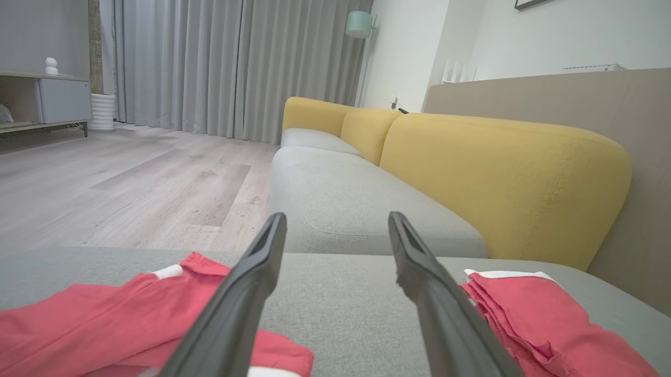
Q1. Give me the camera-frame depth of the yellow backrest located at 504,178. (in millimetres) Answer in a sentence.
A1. From where the picture was taken, the yellow backrest located at 504,178 is about 755 millimeters away.

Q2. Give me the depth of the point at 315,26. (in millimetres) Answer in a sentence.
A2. From where the picture was taken, the point at 315,26 is about 3159 millimeters away.

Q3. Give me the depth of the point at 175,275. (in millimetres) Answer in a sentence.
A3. From where the picture was taken, the point at 175,275 is about 205 millimeters away.

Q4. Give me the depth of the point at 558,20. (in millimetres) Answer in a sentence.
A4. From where the picture was taken, the point at 558,20 is about 1190 millimeters away.

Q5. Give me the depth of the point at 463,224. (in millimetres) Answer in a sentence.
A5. From where the picture was taken, the point at 463,224 is about 773 millimeters away.

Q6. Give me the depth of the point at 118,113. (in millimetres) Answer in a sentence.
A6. From where the picture was taken, the point at 118,113 is about 3020 millimeters away.

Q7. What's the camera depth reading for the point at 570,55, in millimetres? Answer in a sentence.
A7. In camera coordinates, the point at 570,55 has a depth of 1127 millimeters.

